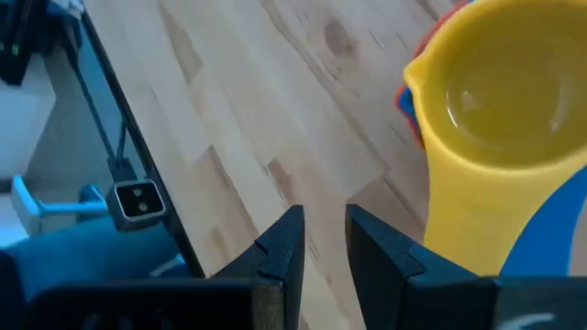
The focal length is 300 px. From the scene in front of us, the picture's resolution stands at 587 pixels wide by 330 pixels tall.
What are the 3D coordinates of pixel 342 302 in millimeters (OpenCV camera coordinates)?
(34, 106, 230)

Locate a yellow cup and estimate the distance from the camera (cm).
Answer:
(500, 109), 13.9 cm

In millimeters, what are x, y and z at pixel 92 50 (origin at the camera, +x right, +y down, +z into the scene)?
(-299, -167, 424)

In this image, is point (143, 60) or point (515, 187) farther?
point (143, 60)

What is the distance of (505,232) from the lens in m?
0.120

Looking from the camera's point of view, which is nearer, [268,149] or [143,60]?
[268,149]

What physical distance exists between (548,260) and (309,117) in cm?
16.9

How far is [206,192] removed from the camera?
30.7 centimetres

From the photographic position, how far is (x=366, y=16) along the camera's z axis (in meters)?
0.208

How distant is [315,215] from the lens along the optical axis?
23.9cm

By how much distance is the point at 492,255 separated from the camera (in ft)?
0.406

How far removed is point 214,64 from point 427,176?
0.221m

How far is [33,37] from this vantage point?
526 millimetres

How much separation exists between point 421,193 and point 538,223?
3.21 inches

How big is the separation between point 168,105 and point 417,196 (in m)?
0.279

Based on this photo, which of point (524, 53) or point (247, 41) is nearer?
point (524, 53)

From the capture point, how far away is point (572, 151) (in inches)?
4.36

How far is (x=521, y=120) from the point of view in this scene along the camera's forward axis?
0.134m
